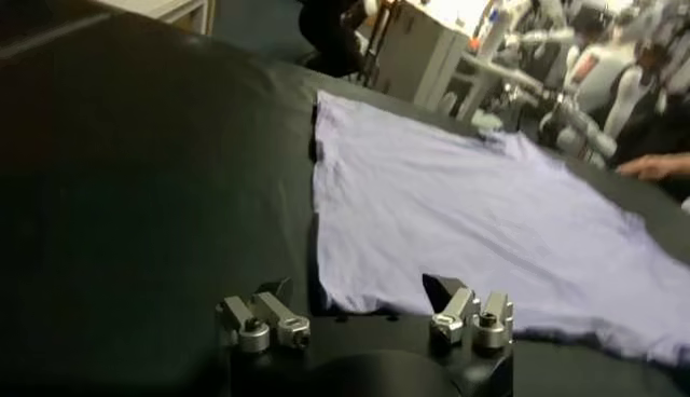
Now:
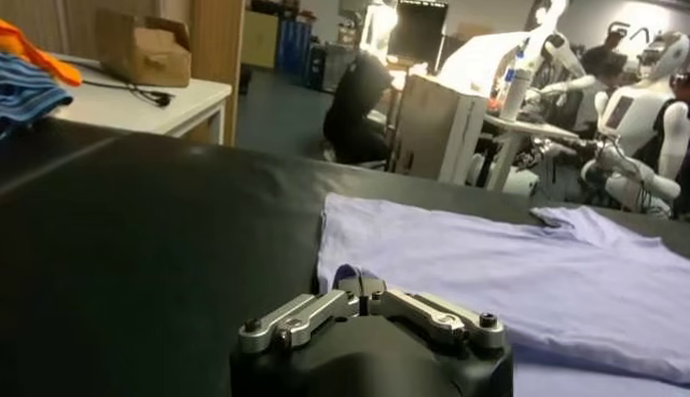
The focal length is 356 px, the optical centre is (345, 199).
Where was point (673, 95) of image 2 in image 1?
[634, 60]
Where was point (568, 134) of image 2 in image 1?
[535, 83]
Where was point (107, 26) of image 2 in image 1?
out of view
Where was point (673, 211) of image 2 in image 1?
[607, 168]
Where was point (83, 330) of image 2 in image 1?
[131, 161]
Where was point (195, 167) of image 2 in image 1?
[195, 55]
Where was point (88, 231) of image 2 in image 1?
[113, 93]
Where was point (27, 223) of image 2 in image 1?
[57, 78]
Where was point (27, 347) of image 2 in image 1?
[94, 165]
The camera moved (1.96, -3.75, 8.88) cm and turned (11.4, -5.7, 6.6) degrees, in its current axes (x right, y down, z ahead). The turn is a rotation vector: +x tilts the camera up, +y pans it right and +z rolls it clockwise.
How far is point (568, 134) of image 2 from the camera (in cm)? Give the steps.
In image 1: (535, 83)
Lens distortion: small
Corrected for the turn = (535, 83) rotated by (-11.4, 5.7, -6.6) degrees = (561, 130)
Disparity in x = 561 − 568 = -7 px, too small to triangulate
Depth by eye ≈ 145.6 cm
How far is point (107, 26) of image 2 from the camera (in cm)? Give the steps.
In image 1: out of view, so can't triangulate
Depth by eye ≈ 92.5 cm
